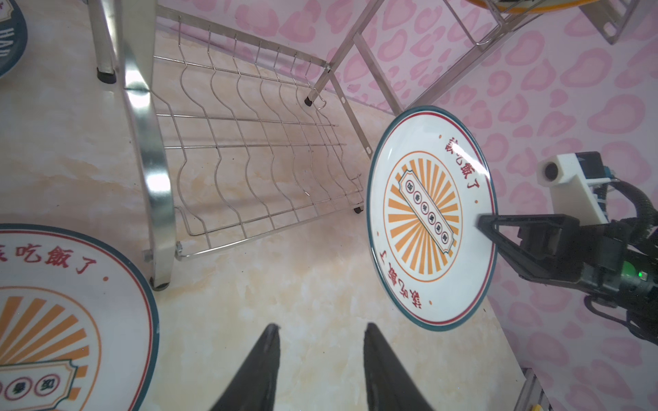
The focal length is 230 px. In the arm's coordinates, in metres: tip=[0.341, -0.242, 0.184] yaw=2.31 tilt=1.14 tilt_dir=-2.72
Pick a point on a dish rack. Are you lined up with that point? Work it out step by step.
Dish rack: at (312, 189)
Where the gripper would land, going straight down: (210, 354)
Error right in the image ≈ 0.103 m
Error up in the image ≈ 0.219 m
Image right, in the arm's axes = (cos(yaw), sin(yaw)) = (cos(2.31), sin(2.31)) = (-0.674, 0.739)
Image up, in the arm's axes = (-sin(yaw), cos(yaw)) = (-0.739, -0.674)
Move = error right · image right + error up · image up = 0.103 · (-0.674, 0.739) + 0.219 · (-0.739, -0.674) = (-0.231, -0.071) m
New position = tip + move = (0.341, -0.242) + (-0.231, -0.071) = (0.110, -0.313) m
Length of the move = √((-0.231)² + (-0.071)²) = 0.242 m
Lined up (within 0.02 m)? 0.242 ≥ 0.02, so no
